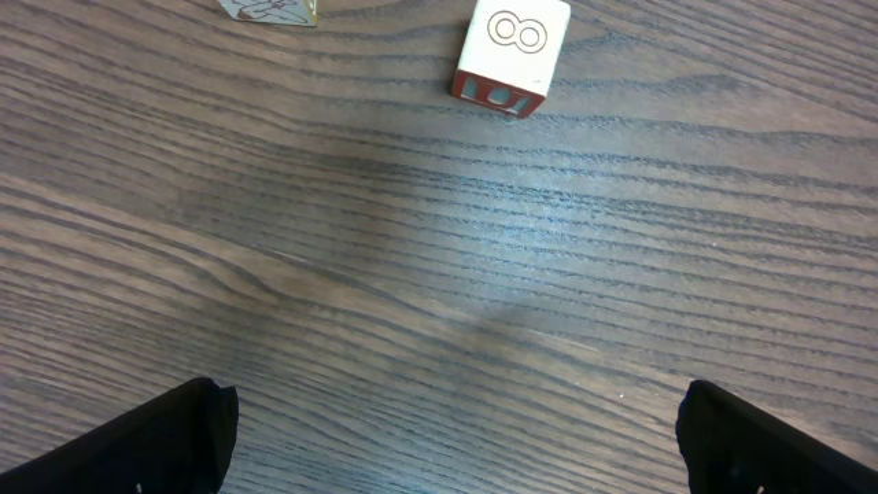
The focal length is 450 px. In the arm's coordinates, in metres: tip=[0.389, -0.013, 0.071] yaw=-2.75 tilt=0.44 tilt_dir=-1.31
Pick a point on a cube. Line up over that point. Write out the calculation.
Cube: pixel (516, 32)
Where the gripper would land: (425, 332)
Error right in the picture ≈ 0.027 m
Error up in the picture ≈ 0.101 m
Picture right, in the arm's axes = (cos(yaw), sin(yaw)) = (cos(-2.75), sin(-2.75)) = (-0.924, -0.382)
Picture up, in the arm's axes = (-sin(yaw), cos(yaw)) = (0.382, -0.924)
Move = error right × picture right + error up × picture up = 0.027 × (-0.924, -0.382) + 0.101 × (0.382, -0.924) = (0.014, -0.104) m
New position = tip + move = (0.389, -0.013) + (0.014, -0.104) = (0.403, -0.117) m
Length of the move = √(0.014² + (-0.104)²) = 0.105 m
Already lined up (within 0.02 m)? 0.105 ≥ 0.02, so no
